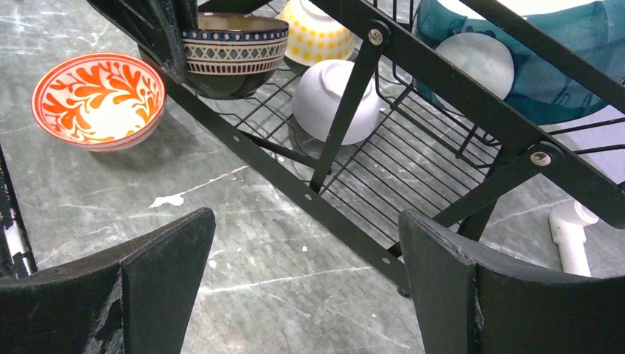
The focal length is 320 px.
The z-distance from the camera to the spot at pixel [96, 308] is 2.8 in.
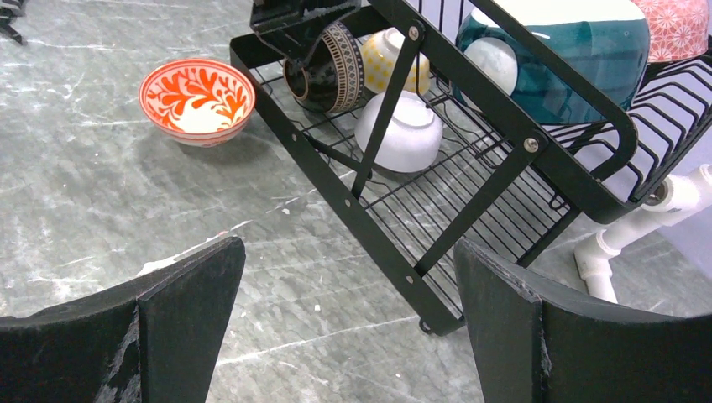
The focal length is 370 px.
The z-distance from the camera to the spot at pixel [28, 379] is 2.2 in.
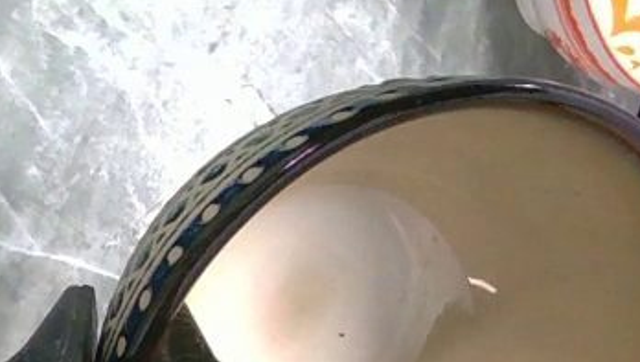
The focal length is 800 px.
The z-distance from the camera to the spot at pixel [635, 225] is 6.0 in.
